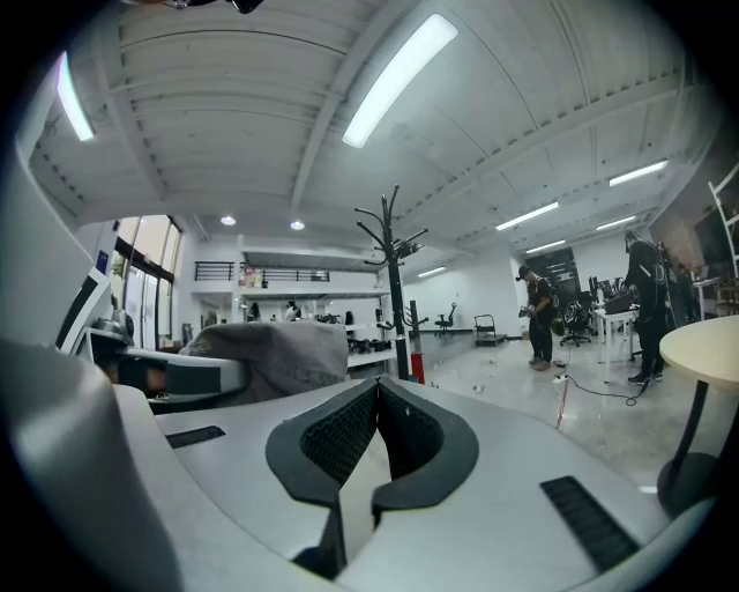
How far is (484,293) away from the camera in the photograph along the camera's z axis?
430.5 cm

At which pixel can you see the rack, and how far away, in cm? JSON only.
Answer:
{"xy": [396, 288], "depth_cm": 78.4}

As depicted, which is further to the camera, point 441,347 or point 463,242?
point 441,347

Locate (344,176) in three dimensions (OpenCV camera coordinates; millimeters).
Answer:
(-406, -1488, 1858)

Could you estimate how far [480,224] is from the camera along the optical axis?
10.633 ft

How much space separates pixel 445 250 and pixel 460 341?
2589 millimetres

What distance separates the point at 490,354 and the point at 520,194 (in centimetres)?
307.7

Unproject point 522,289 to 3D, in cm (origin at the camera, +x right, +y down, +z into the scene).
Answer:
(396.5, -22.8, 396.7)

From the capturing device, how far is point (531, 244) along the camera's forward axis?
12.505 feet

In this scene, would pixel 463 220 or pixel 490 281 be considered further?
pixel 490 281

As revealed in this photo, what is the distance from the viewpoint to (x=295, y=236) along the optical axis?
2.835 metres

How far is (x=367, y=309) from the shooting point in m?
5.357

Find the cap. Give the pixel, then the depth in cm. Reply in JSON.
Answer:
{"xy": [274, 352], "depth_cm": 12.4}

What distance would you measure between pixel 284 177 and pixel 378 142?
1.148m

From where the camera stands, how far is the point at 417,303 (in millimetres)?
5912

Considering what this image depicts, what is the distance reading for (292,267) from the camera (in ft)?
6.755

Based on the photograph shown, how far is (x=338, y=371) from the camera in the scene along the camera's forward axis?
0.141 meters

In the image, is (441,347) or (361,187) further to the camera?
(441,347)

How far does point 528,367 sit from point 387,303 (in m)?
2.478
